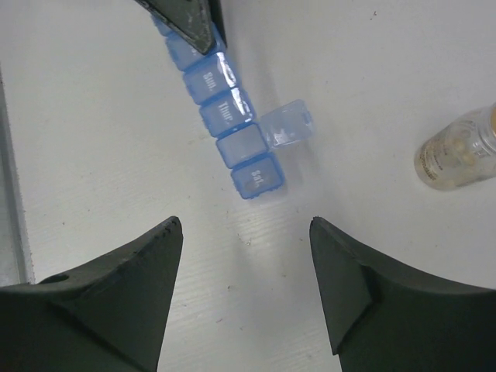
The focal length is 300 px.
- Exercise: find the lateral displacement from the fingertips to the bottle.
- right by 15.1 cm
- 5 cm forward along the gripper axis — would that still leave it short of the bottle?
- yes
